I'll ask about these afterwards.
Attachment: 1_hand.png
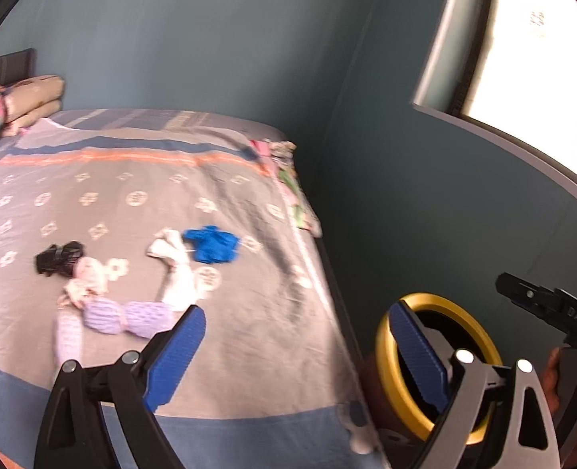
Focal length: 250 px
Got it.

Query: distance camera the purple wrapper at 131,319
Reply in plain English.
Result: Roughly 25.0 centimetres from the viewpoint.
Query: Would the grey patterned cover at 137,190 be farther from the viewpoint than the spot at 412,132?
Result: No
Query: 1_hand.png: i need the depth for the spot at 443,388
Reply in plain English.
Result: Maybe 5.8 centimetres.
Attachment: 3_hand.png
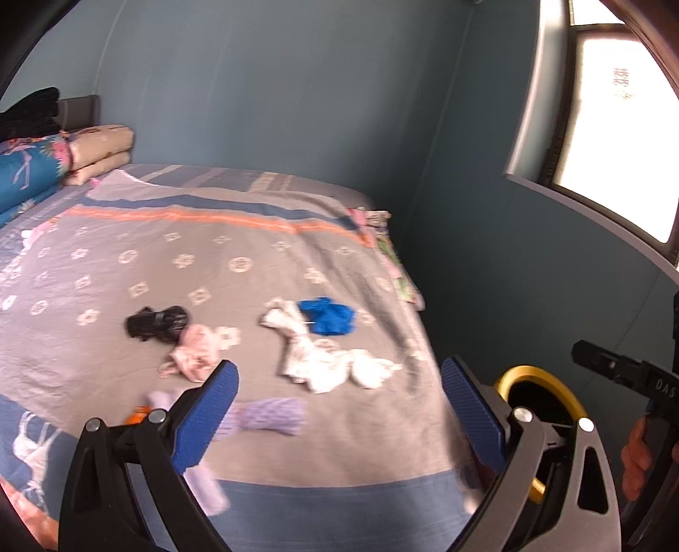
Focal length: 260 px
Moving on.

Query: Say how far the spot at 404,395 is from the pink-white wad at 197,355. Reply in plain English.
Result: Around 30.6 centimetres.
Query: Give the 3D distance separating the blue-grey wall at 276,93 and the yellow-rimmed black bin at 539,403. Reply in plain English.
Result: Around 183.4 centimetres.
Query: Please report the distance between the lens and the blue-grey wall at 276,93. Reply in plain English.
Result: It's roughly 123.0 centimetres from the lens.
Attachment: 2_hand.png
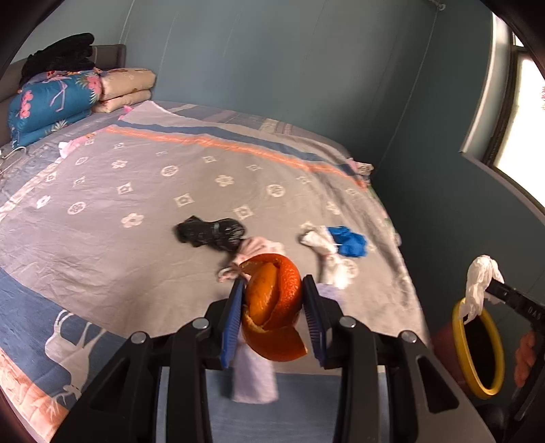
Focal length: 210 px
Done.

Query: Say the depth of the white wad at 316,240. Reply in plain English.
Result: Maybe 41.9 centimetres.
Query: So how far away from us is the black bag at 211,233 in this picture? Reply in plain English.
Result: Its depth is about 34.4 centimetres.
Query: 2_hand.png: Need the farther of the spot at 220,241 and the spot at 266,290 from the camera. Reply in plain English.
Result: The spot at 220,241, it's more distant.
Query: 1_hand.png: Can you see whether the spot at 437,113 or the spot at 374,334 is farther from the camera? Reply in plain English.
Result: The spot at 374,334 is the farther one.
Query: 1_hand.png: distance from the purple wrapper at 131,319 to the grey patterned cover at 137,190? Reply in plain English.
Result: About 33.7 centimetres apart.
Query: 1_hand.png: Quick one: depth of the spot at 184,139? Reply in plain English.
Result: It's 72.5 centimetres away.
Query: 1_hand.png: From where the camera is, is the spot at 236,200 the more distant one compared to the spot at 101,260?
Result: Yes
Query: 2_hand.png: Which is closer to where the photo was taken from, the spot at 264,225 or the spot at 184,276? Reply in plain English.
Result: That's the spot at 184,276.
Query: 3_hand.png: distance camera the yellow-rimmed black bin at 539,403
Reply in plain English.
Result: Looks like 36.5 centimetres.
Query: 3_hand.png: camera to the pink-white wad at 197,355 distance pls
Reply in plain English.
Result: It's roughly 31.8 centimetres from the lens.
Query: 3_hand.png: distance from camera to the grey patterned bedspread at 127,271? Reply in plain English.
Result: That's 41.7 centimetres.
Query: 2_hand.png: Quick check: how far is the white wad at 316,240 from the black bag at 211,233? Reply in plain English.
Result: roughly 20.7 centimetres
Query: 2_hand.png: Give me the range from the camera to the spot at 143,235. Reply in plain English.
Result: Somewhere near 32.9 centimetres.
